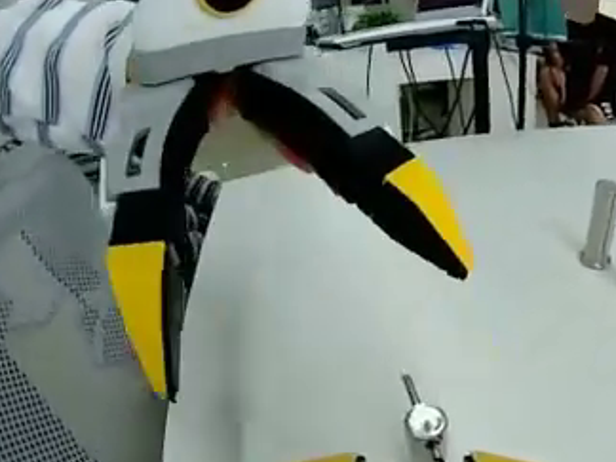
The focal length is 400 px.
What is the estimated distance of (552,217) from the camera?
312 mm

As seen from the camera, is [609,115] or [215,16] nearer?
[215,16]

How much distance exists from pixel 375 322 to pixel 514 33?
1852mm

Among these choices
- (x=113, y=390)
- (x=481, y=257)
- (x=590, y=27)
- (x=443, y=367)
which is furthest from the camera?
(x=590, y=27)

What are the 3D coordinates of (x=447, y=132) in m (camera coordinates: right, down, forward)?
(0.863, -0.649, 2.417)

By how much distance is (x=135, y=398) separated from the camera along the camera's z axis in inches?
9.28

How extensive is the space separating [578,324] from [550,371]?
0.150ft

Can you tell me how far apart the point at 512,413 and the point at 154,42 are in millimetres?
228

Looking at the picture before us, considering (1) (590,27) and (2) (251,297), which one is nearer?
(2) (251,297)

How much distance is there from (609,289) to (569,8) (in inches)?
76.80

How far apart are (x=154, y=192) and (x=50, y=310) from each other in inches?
6.12

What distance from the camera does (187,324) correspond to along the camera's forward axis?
0.29 metres

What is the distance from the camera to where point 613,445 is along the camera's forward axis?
125 mm

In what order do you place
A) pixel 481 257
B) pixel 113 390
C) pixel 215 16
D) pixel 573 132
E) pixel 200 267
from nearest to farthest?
pixel 215 16
pixel 113 390
pixel 481 257
pixel 200 267
pixel 573 132

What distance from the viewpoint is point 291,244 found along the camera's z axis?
35.6 cm

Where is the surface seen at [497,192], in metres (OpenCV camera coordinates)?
(0.187, -0.042, 0.373)

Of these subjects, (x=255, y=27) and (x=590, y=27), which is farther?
(x=590, y=27)

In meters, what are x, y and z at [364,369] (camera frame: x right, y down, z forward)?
(0.030, 0.076, 0.211)

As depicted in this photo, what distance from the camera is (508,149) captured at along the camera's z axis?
48.0 cm

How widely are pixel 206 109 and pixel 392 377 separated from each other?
164mm

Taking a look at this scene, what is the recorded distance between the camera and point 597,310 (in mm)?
202

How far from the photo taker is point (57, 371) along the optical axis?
0.20 meters

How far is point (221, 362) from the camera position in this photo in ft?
0.79
